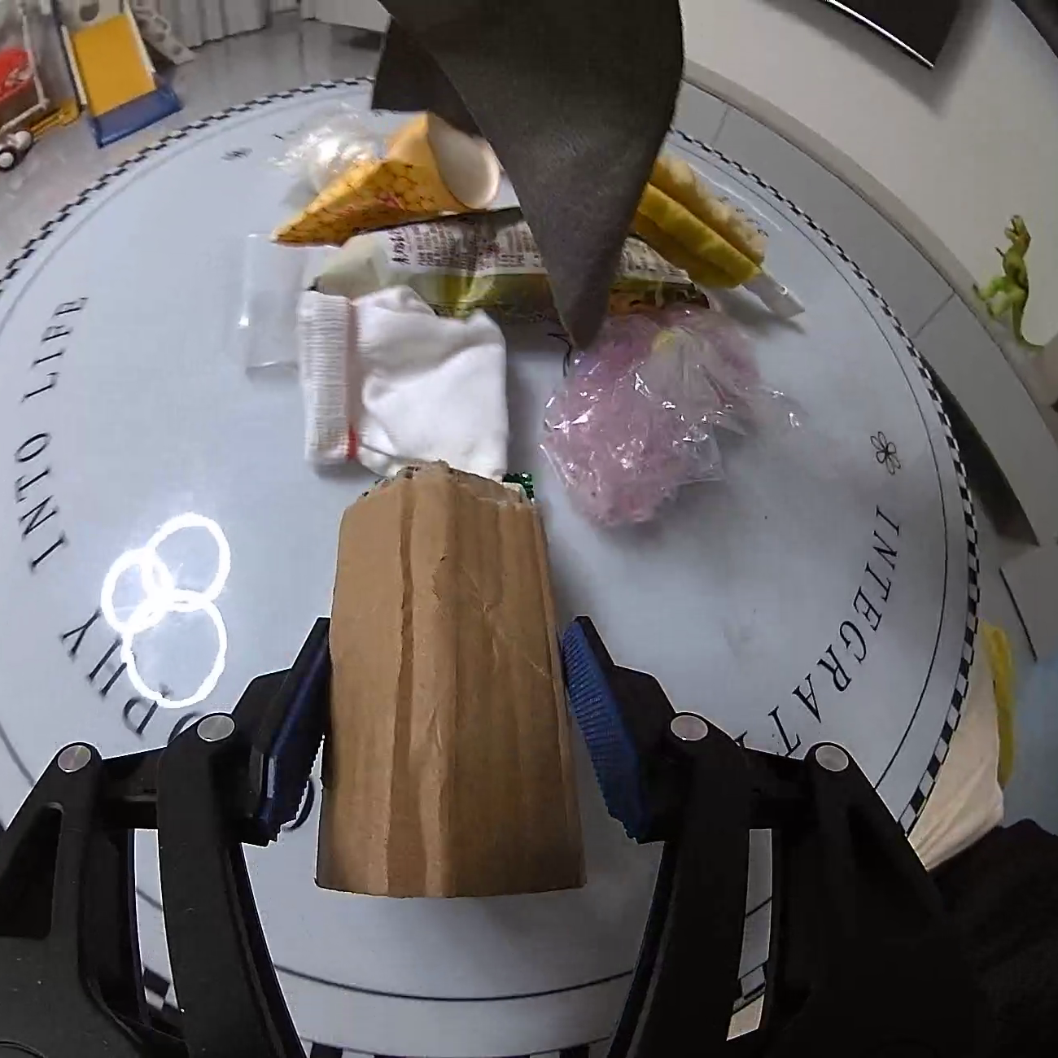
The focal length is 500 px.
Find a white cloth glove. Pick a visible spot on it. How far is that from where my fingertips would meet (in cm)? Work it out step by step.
Where the fingertips would meet: pixel (455, 649), depth ≈ 13.1 cm
White cloth glove: pixel (401, 383), depth ≈ 20.1 cm
Forward = object depth - fingertip depth = 20.1 - 13.1 = 7.0 cm
Right of the fingertips ≈ -2.2 cm
Down from the fingertips ≈ -9.0 cm
Straight-line distance = sqrt(forward^2 + right^2 + down^2) = sqrt(7.0^2 + (-2.2)^2 + (-9.0)^2) = 11.6 cm
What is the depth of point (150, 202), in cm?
28.1
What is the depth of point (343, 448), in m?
0.195
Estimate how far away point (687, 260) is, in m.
0.226
